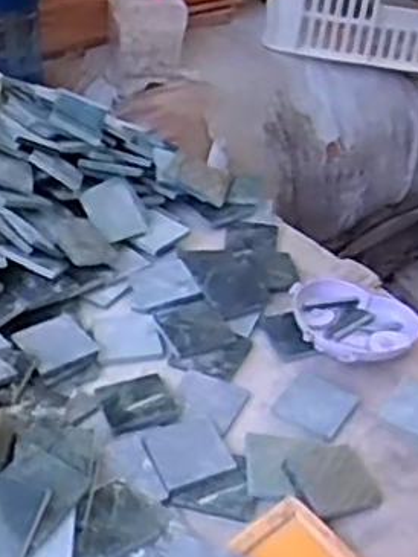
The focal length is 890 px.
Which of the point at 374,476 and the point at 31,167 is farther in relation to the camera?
the point at 31,167

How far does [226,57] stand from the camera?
49.72 inches

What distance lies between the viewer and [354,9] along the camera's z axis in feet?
4.150

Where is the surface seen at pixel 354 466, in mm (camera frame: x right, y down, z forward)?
(97, 124, 599)

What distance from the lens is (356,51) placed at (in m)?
1.301

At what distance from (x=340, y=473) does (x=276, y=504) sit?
55 mm

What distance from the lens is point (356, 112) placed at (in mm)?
1353

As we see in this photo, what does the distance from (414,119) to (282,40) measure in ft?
0.744

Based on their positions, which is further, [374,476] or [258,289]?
[258,289]

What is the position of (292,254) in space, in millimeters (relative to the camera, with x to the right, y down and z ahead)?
(74, -22, 792)

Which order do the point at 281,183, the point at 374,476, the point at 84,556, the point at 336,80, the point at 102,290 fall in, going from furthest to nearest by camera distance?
the point at 336,80, the point at 281,183, the point at 102,290, the point at 374,476, the point at 84,556

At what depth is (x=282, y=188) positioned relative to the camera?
3.919ft

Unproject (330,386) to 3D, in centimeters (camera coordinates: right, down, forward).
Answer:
(8.8, 7.8, 65.1)

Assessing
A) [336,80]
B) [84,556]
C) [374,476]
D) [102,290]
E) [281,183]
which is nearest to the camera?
[84,556]

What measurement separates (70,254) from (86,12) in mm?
563

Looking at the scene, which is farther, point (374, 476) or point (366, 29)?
point (366, 29)

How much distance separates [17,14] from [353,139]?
0.491 m

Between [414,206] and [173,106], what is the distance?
451 millimetres

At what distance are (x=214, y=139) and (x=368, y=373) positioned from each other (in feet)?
1.765

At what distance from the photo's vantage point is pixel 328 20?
4.192 feet

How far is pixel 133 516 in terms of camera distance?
1.767ft

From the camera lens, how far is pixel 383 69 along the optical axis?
1.307 metres

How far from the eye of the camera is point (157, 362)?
657mm
